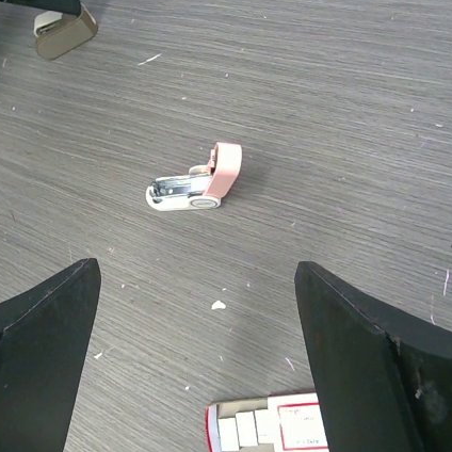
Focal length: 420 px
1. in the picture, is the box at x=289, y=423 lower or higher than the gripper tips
lower
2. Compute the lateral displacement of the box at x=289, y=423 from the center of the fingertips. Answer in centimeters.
6 right
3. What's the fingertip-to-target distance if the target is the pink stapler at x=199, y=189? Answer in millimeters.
178
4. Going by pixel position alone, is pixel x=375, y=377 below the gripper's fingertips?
yes
